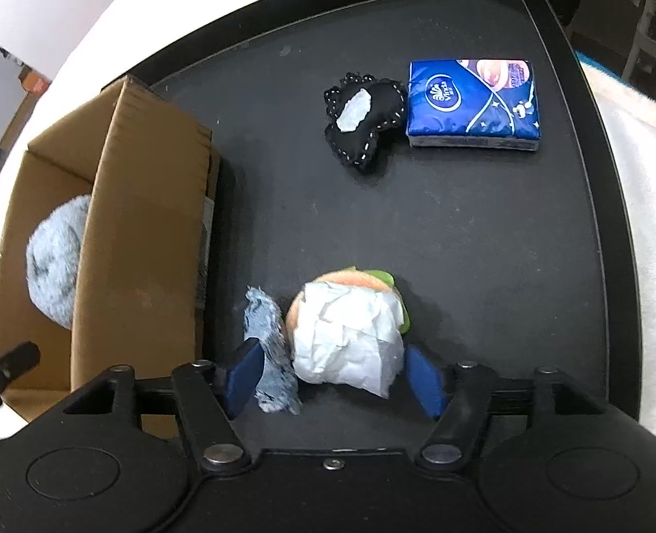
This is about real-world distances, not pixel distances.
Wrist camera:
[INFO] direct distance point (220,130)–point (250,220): 88 millimetres.
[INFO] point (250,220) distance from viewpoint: 234 millimetres.
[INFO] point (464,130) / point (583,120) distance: 69 millimetres.
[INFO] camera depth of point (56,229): 206 millimetres.
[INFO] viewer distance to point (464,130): 172 millimetres.
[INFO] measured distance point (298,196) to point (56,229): 172 millimetres.
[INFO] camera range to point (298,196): 224 millimetres.
